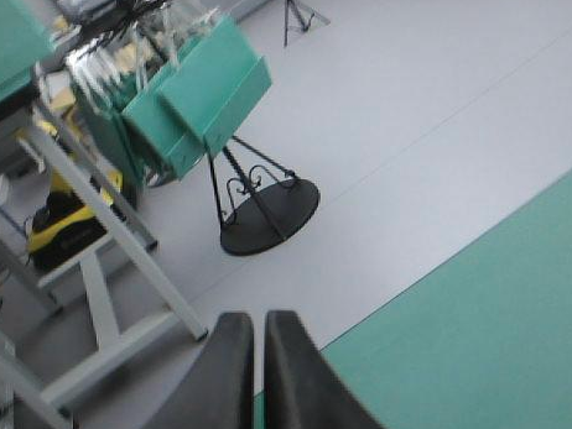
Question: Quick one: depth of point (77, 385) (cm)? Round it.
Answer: approximately 230 cm

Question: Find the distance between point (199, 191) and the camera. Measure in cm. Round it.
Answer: approximately 357 cm

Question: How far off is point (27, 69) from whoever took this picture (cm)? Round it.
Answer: approximately 223 cm

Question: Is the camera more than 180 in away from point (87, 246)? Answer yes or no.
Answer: no

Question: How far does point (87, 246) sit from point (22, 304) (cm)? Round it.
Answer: approximately 49 cm

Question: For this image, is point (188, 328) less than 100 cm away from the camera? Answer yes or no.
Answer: no

